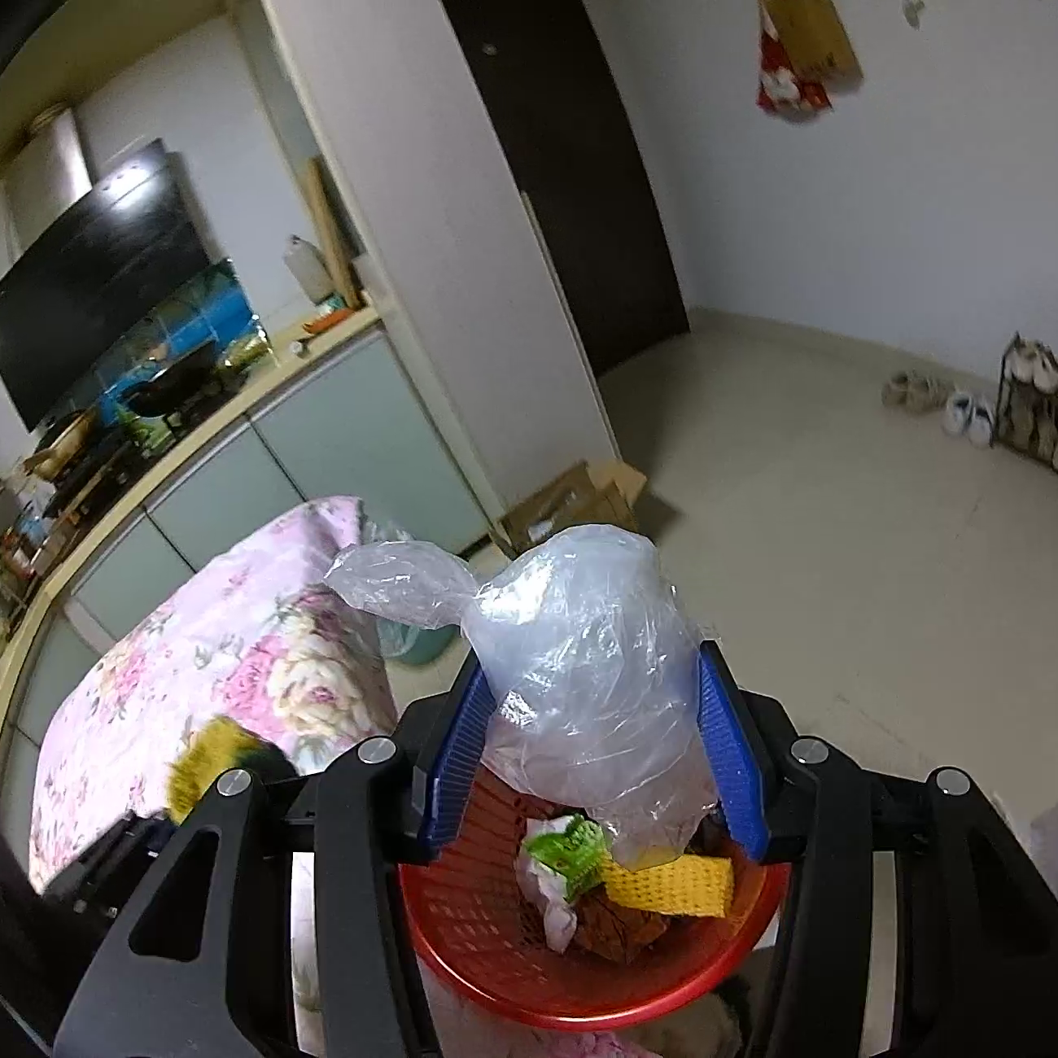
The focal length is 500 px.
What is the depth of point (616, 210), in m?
1.79
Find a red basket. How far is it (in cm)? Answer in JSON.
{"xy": [474, 927], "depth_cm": 21.0}
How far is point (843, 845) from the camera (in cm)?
5.1
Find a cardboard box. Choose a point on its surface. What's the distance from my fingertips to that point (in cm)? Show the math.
Where the fingertips would meet: at (598, 673), depth: about 12.9 cm
Cardboard box: at (601, 494), depth: about 107.9 cm
Ahead = object depth - fingertip depth = 107.9 - 12.9 = 95.0 cm
Right of the fingertips: about 1.3 cm
Down from the fingertips: about -12.5 cm
Straight-line distance = sqrt(ahead^2 + right^2 + down^2) = sqrt(95.0^2 + 1.3^2 + (-12.5)^2) = 95.8 cm
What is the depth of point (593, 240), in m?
1.81
